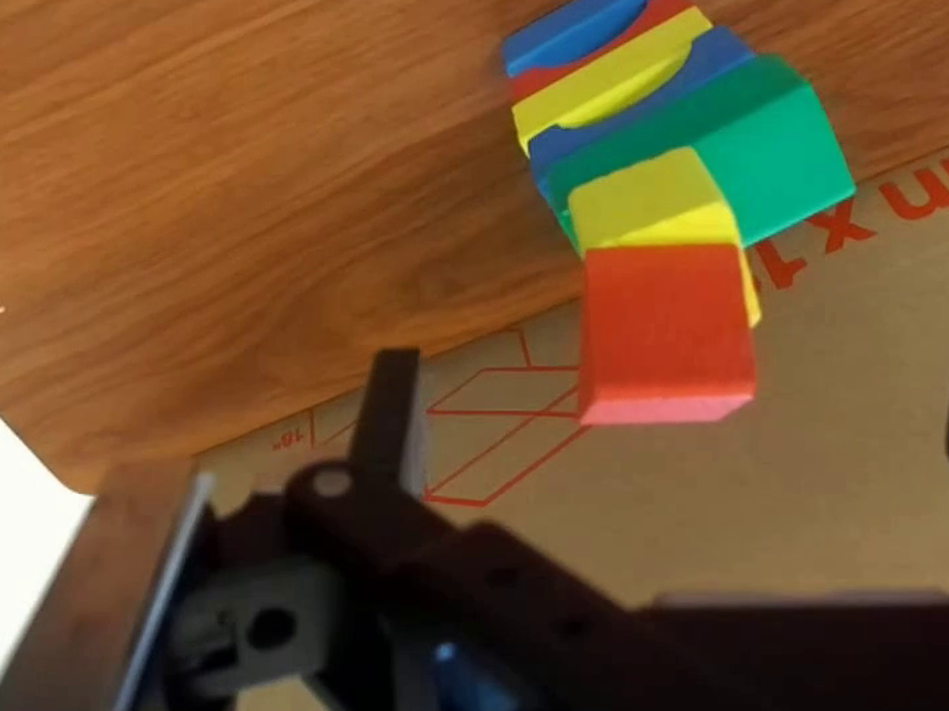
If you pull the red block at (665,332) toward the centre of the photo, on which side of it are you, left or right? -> Left.
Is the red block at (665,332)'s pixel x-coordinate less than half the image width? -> No.
